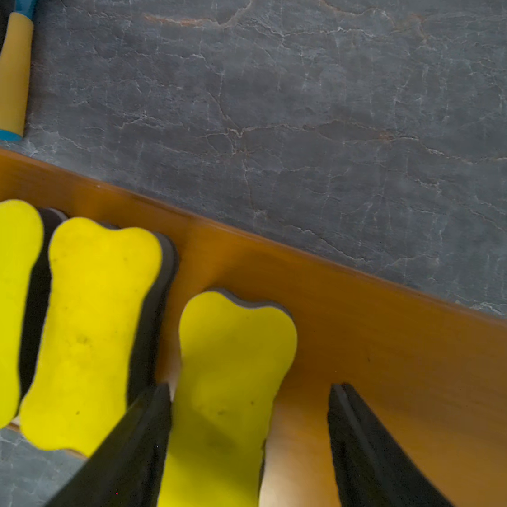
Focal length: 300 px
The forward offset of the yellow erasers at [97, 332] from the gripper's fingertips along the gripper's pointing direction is 1 cm.
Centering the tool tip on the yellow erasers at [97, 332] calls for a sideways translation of 5 cm left.
